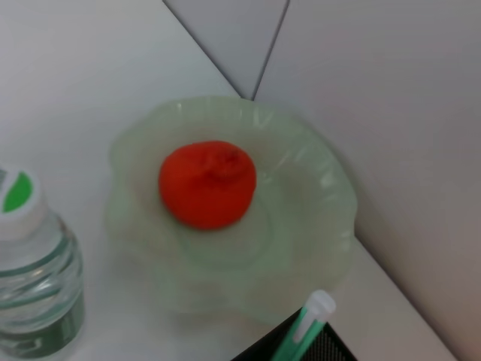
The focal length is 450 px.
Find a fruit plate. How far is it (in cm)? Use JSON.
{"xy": [316, 226], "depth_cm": 41.8}
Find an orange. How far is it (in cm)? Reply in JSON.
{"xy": [208, 183], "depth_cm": 37.6}
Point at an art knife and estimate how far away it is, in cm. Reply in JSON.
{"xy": [308, 324], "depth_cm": 26.4}
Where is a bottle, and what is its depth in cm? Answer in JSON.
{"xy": [30, 256], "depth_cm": 21.7}
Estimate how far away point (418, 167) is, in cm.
37.3
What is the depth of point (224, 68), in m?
0.546
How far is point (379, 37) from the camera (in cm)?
36.0
